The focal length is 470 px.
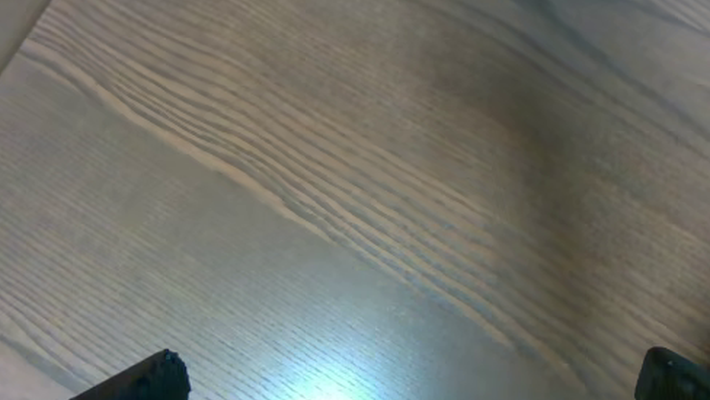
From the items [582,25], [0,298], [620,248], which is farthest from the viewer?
[0,298]

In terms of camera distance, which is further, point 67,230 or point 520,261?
point 67,230

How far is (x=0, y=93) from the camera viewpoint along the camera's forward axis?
40.4 cm

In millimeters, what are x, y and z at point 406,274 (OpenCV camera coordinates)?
(39, 55, 349)

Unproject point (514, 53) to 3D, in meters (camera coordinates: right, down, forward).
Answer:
(0.125, -0.115, 0.360)

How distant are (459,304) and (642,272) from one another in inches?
5.47

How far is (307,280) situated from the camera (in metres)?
0.358

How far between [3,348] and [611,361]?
45.4 centimetres

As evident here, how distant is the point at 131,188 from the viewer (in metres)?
0.382

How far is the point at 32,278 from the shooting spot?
1.256 ft

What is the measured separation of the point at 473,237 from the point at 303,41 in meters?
0.203

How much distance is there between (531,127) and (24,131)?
1.306 ft

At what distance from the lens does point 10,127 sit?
0.400 meters

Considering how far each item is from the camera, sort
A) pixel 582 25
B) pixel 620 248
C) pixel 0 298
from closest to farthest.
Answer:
pixel 620 248, pixel 582 25, pixel 0 298

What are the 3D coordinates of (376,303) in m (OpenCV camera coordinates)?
(0.016, 0.077, 0.349)

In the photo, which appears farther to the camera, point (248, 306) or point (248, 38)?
point (248, 38)

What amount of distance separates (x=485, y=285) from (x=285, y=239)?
0.153 meters

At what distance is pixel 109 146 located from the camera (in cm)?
38.8

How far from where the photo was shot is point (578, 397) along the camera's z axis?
0.324 m

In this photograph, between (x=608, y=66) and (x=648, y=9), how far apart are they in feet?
0.189

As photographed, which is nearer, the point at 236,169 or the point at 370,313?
the point at 370,313

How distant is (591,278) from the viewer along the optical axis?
0.333 metres

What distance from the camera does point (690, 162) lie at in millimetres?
334
